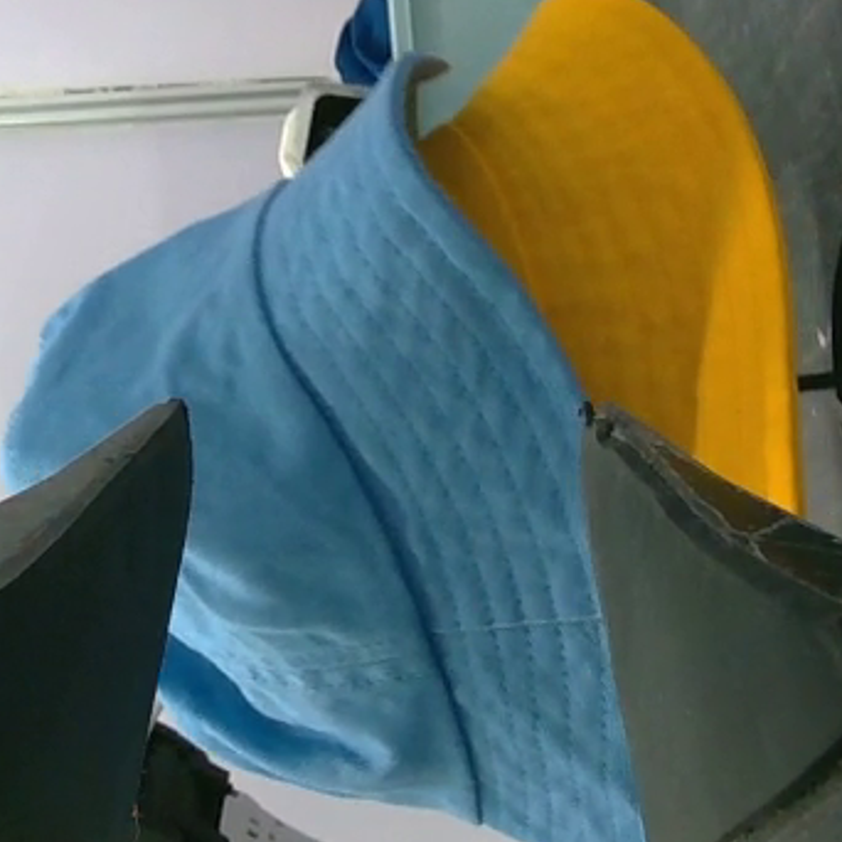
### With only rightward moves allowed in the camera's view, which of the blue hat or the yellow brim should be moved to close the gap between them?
the blue hat

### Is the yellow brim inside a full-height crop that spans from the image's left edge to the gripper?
no

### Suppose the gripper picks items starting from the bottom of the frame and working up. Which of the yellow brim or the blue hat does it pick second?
the yellow brim

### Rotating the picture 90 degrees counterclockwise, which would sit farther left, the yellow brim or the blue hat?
the yellow brim

